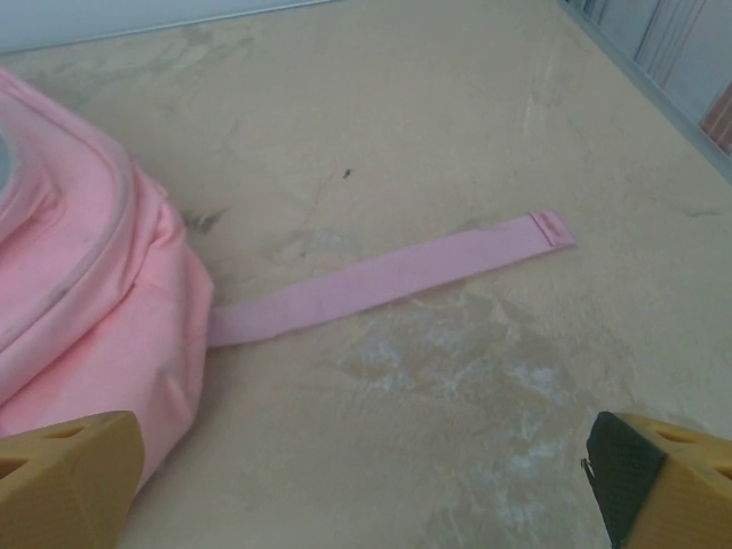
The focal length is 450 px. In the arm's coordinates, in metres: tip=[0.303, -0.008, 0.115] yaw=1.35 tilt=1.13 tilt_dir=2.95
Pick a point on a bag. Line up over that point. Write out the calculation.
Bag: at (80, 286)
Where the gripper would land: (386, 520)
Gap right in the picture ≈ -0.118 m
Gap up in the picture ≈ 0.075 m
Picture right, in the arm's axes = (cos(yaw), sin(yaw)) = (cos(1.35), sin(1.35)) = (0.219, 0.976)
Picture up, in the arm's axes = (-sin(yaw), cos(yaw)) = (-0.976, 0.219)
Move = gap right * picture right + gap up * picture up = -0.118 * (0.219, 0.976) + 0.075 * (-0.976, 0.219) = (-0.099, -0.099) m
New position = tip + move = (0.303, -0.008) + (-0.099, -0.099) = (0.204, -0.107) m
Distance to move = sqrt((-0.099)^2 + (-0.099)^2) = 0.140 m
Lined up to begin with (within 0.02 m)? 0.140 >= 0.02, so no
